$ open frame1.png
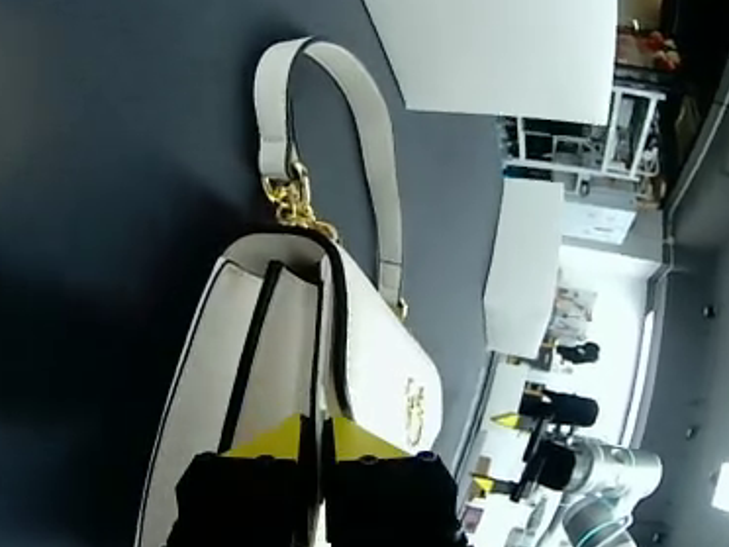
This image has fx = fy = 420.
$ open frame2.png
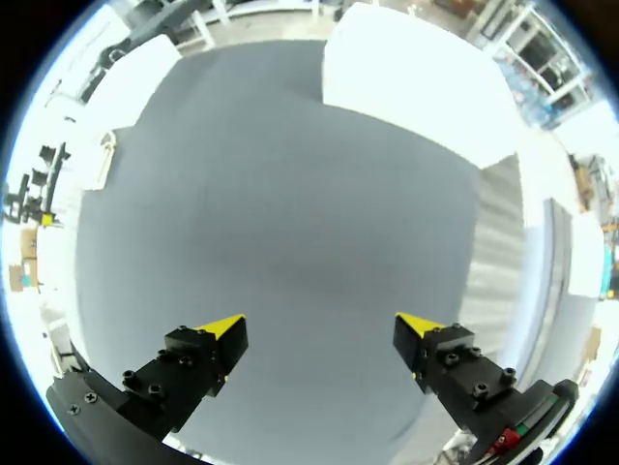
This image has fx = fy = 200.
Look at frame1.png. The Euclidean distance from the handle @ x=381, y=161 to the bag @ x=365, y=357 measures 15 centimetres.
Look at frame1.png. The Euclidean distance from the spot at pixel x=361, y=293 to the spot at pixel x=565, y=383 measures 527 centimetres.
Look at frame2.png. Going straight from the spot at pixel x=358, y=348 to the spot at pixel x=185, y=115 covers 63 centimetres.
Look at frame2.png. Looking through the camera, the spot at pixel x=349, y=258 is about 33 centimetres away.
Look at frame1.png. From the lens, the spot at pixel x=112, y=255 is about 11 centimetres away.
